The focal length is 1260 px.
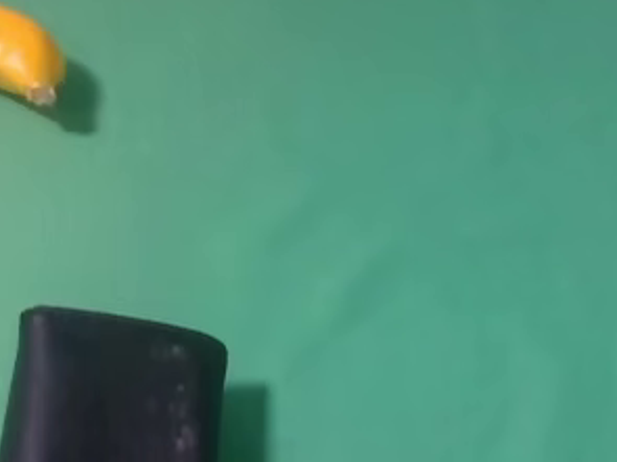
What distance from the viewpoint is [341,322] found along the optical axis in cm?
46.2

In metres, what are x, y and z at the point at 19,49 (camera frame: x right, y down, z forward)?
(-0.120, -0.075, 0.557)

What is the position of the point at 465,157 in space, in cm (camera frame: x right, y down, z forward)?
(6.4, -3.0, 52.0)

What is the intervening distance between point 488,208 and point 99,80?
195mm

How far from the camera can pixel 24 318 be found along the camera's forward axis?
429 mm

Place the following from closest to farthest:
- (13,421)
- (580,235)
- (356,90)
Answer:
(13,421) < (580,235) < (356,90)

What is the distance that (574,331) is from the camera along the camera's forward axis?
1.460ft

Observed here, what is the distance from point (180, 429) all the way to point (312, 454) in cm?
4.8

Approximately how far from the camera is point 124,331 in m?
0.424

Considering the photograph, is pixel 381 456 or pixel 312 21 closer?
pixel 381 456

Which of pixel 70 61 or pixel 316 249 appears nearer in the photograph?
pixel 316 249

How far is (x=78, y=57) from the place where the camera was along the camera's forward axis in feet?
1.967

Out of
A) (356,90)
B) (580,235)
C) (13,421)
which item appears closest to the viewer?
(13,421)

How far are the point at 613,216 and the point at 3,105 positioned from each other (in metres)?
0.274

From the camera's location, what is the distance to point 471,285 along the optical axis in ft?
1.534

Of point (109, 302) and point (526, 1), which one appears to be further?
point (526, 1)

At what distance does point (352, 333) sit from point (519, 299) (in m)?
0.063

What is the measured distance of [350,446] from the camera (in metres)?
0.421

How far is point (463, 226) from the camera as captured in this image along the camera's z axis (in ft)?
1.610

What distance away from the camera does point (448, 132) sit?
532mm

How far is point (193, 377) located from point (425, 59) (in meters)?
0.218

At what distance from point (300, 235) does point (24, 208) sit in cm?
11.6

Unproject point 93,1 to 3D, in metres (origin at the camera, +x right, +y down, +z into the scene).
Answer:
(-0.102, -0.109, 0.632)
